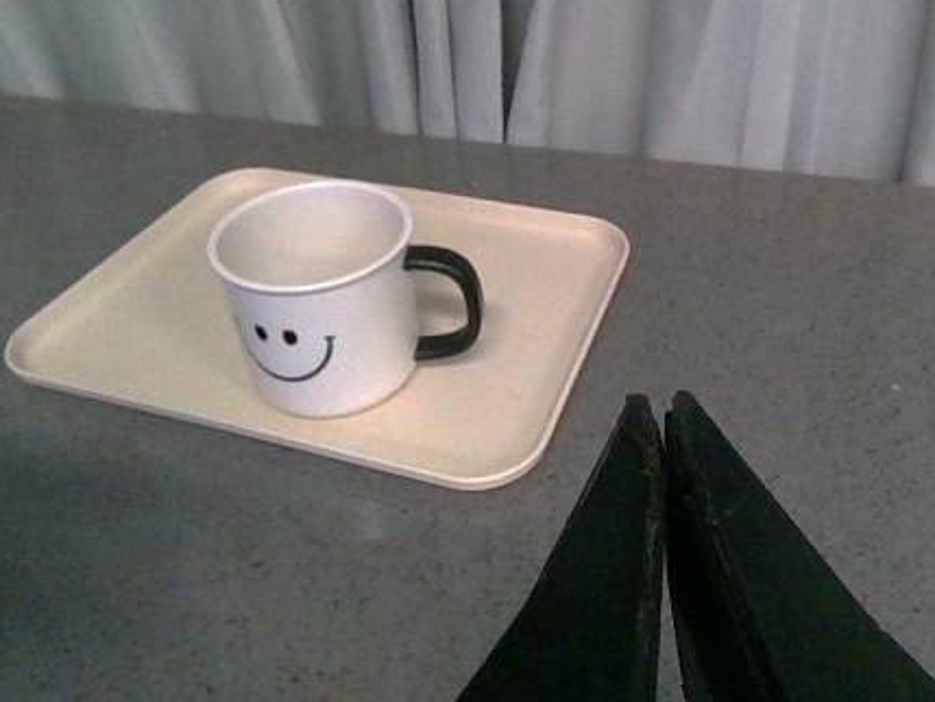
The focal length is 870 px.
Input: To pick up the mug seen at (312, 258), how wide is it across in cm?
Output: 10.3 cm.
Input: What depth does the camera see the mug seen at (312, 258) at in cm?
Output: 46.3 cm.
